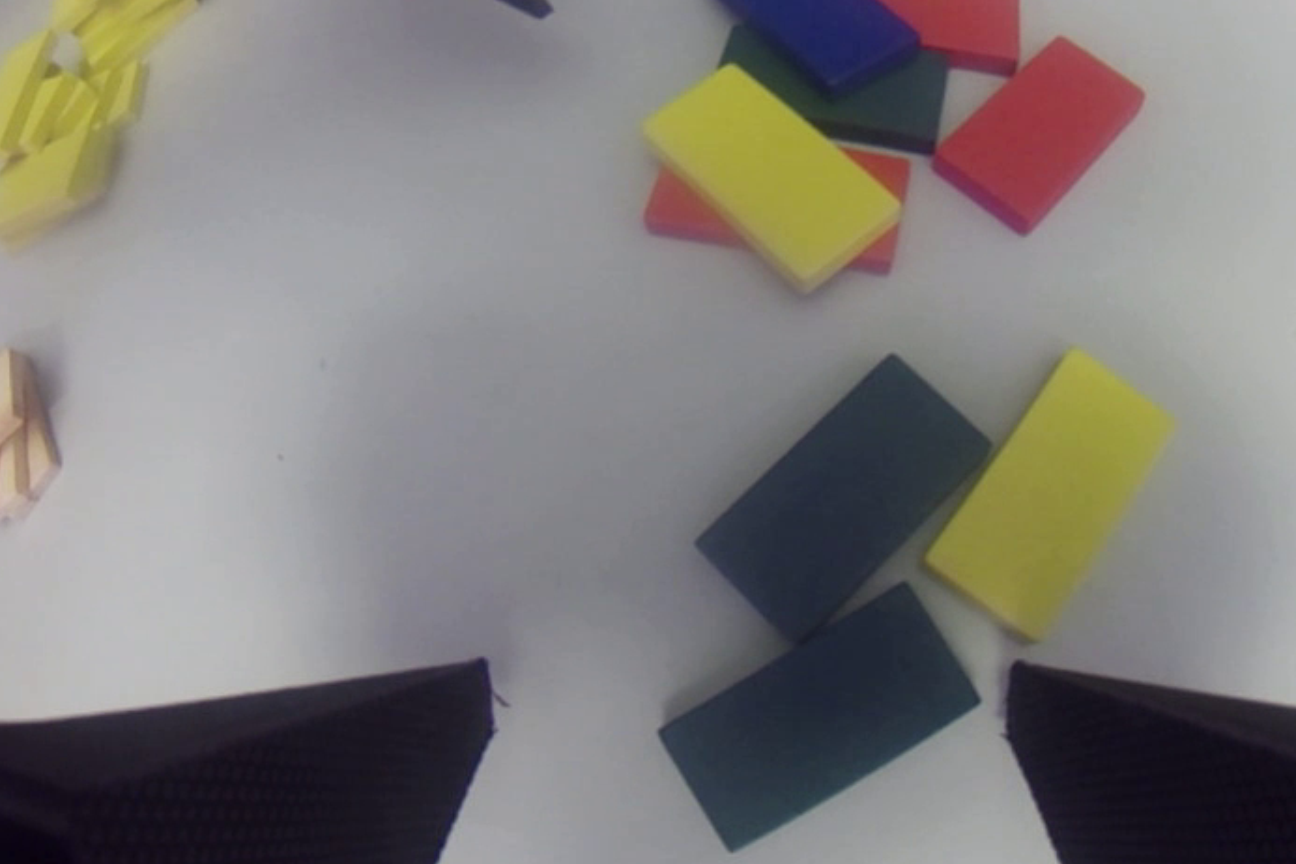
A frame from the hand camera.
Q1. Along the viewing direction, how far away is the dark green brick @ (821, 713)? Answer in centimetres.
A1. 11.7 cm

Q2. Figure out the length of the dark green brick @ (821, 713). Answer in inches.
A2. 1.6 in

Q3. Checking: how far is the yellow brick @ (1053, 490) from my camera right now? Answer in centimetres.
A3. 12.2 cm

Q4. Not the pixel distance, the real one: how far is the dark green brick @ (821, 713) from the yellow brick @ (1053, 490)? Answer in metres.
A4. 0.047 m

